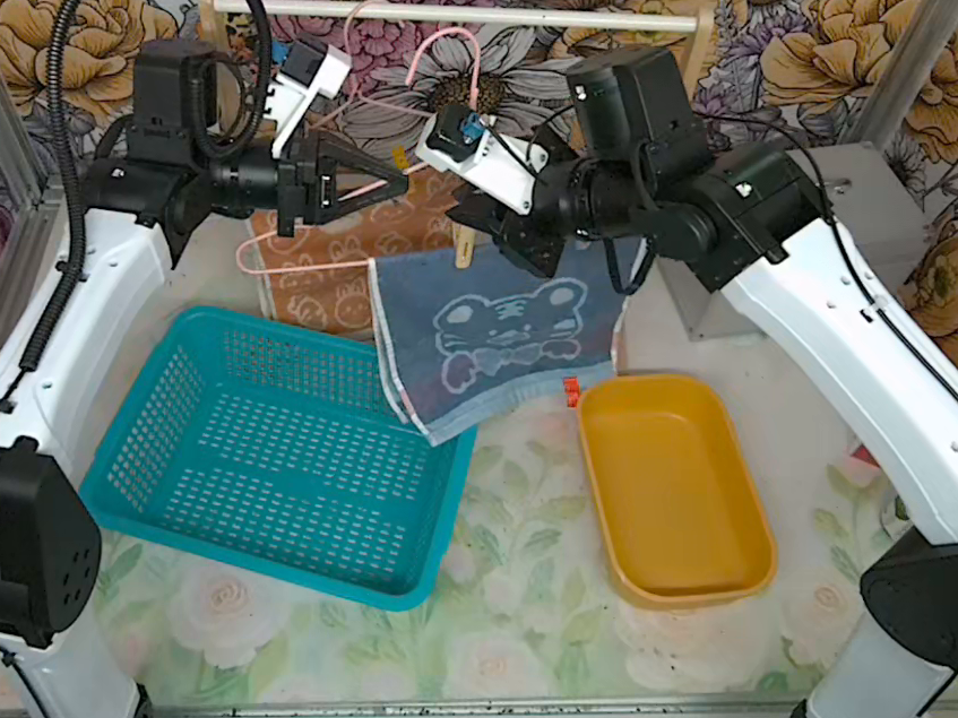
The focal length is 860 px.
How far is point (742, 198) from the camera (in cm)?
48.9
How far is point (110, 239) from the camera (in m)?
0.563
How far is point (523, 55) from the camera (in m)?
1.120
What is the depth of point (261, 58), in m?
0.638
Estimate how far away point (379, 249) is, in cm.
99.0
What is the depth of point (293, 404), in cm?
99.2
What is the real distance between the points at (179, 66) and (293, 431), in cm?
49.6
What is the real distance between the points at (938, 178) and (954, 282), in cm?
13.2
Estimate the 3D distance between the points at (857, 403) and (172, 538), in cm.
59.6
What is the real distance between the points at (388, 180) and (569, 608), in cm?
48.1
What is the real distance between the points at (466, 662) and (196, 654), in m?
0.260
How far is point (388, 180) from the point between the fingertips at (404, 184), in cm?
1.5
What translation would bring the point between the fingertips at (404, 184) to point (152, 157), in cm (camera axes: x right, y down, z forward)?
-18.8, -1.5, -5.8
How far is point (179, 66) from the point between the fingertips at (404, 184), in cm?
19.8
